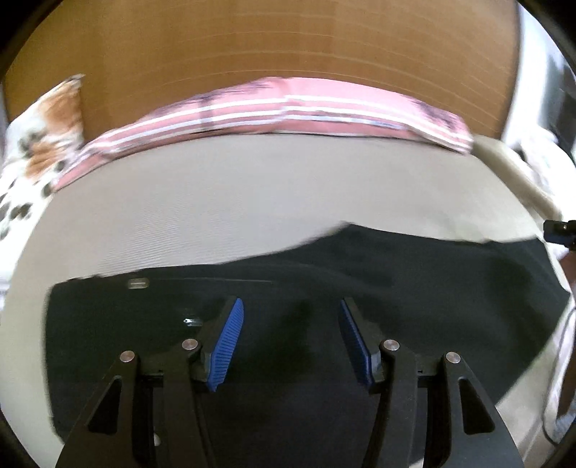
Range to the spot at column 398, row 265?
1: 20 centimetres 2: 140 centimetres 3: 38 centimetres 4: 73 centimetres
1
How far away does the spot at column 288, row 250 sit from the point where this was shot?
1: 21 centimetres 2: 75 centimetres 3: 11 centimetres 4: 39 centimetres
1
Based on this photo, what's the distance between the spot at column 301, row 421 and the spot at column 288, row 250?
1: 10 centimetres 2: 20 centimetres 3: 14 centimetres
3
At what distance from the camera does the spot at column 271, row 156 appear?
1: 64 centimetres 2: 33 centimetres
2
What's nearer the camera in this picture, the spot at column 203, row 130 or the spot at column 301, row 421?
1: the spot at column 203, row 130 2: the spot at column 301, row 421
2
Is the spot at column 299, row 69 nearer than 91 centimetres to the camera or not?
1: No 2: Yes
2
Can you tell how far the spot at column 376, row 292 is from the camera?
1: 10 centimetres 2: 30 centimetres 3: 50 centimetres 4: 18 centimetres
4
